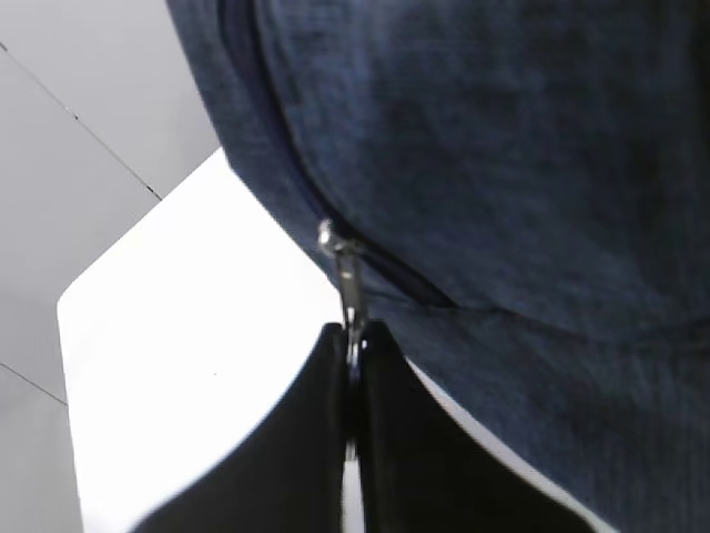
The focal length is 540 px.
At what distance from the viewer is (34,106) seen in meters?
0.769

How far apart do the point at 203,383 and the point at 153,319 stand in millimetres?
126

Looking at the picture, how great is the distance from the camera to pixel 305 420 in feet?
0.268

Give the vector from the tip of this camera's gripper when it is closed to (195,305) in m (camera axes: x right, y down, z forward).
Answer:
(-0.114, 0.017, 0.267)

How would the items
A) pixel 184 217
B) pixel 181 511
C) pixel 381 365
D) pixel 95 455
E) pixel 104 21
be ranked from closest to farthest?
pixel 181 511 < pixel 381 365 < pixel 95 455 < pixel 184 217 < pixel 104 21

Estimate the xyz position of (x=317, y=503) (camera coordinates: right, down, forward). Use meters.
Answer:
(-0.004, 0.029, 0.061)

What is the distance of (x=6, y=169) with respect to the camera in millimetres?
776

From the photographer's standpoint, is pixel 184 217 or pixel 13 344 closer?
pixel 184 217

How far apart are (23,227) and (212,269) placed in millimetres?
572

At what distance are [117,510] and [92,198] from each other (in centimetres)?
69.9

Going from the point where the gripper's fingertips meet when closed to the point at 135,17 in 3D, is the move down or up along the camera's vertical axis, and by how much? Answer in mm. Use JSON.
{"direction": "up", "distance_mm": 354}

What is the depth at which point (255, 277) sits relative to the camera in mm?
363

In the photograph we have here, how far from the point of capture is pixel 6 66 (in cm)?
72.7

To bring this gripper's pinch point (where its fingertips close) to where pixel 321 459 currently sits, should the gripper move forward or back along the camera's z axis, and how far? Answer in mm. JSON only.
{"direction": "back", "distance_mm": 50}

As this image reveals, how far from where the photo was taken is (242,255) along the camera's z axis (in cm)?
40.0

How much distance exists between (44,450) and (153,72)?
0.715 m

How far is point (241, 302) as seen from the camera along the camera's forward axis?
0.350 metres

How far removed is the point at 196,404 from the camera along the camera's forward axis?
30.0cm

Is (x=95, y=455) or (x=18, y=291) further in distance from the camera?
(x=18, y=291)

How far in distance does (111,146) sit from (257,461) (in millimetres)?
887

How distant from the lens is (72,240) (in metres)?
0.880

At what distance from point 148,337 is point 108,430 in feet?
0.254

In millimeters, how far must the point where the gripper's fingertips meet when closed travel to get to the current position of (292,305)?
195

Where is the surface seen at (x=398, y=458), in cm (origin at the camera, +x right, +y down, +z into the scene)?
(0.5, 2.8, 7.2)

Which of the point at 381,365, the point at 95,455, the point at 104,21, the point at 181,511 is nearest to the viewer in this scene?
the point at 181,511

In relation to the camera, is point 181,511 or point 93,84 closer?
point 181,511

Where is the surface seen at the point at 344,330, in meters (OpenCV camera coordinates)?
(-0.003, 0.018, 0.116)
